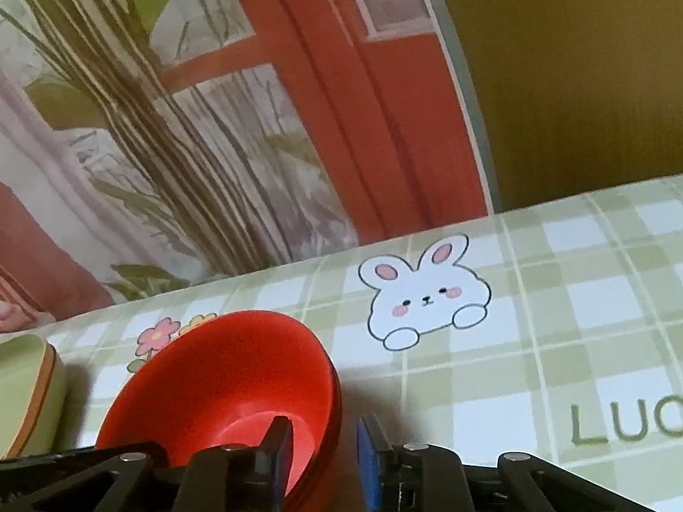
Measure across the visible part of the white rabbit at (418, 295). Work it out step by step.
Actual size: about 6.9 cm
Edge pixels: (369, 309), (481, 279)
Size in the image = sqrt((481 - 369)^2 + (309 - 279)^2) = 116 px
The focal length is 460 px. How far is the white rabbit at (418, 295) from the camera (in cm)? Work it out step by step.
Depth = focal length * actual size / size in the image = 460 * 6.9 / 116 = 27.4 cm
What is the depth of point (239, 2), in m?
0.241
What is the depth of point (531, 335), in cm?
21.3
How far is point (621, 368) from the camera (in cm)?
17.7
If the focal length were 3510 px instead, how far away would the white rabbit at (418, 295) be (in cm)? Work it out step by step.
Depth = focal length * actual size / size in the image = 3510 * 6.9 / 116 = 208.8 cm
